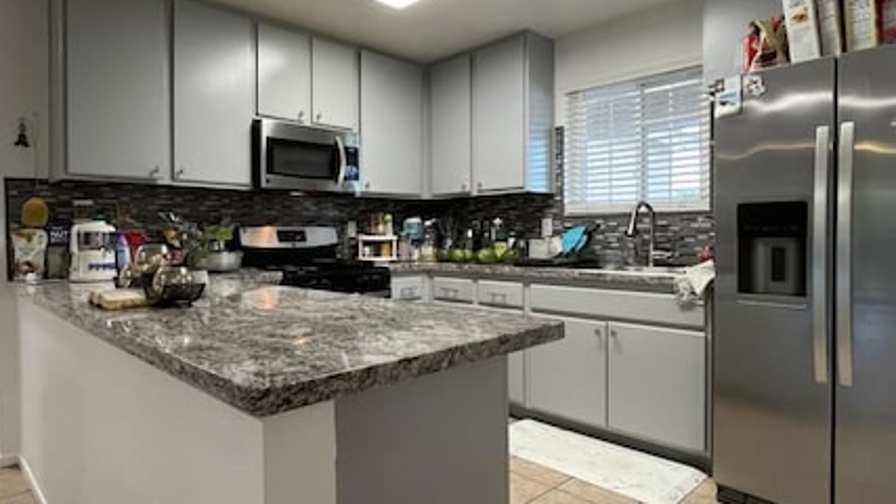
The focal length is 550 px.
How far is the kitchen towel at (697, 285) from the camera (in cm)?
235.7
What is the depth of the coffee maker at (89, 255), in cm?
238.9
